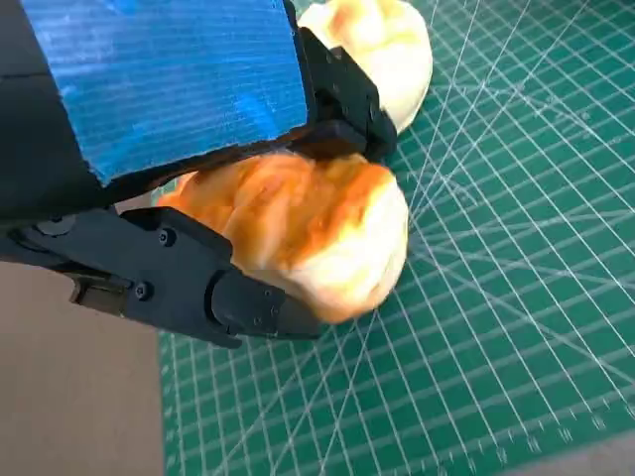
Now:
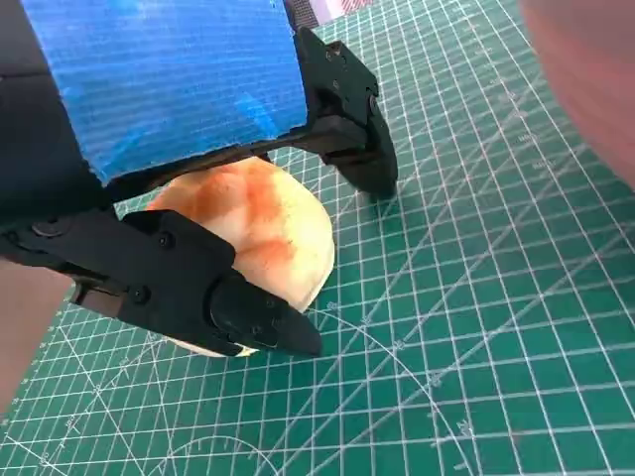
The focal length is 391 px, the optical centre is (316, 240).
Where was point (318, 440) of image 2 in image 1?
[455, 146]
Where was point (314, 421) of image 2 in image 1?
[445, 140]
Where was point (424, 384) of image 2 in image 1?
[514, 89]
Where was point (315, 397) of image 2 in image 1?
[437, 128]
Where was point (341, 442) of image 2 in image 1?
[473, 139]
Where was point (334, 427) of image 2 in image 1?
[463, 135]
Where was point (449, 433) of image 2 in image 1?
[545, 103]
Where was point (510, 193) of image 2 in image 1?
out of view
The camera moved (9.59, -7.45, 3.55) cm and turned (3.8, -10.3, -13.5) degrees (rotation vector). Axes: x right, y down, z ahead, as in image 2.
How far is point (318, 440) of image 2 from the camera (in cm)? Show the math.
Same point in image 1: (455, 146)
Lens distortion: small
Corrected for the turn = (455, 146) rotated by (-3.8, 10.3, 13.5) degrees = (555, 212)
Parallax in x = 555 - 318 = 237 px
Pixels from centre = 555 - 316 = 239 px
Depth = (focal length * move right - pixels from centre * move ahead) / parallax = (391 * 9.59 - 239 * 3.55) / 237 = (3749.69 - 848.45) / 237 = 2901.24 / 237 = 12.2 cm
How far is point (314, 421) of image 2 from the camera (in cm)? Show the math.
Same point in image 1: (445, 140)
Lens distortion: small
Corrected for the turn = (445, 140) rotated by (-3.8, 10.3, 13.5) degrees = (545, 203)
Parallax in x = 545 - 314 = 231 px
Pixels from centre = 545 - 316 = 229 px
Depth = (focal length * move right - pixels from centre * move ahead) / parallax = (391 * 9.59 - 229 * 3.55) / 231 = (3749.69 - 812.95) / 231 = 2936.74 / 231 = 12.7 cm
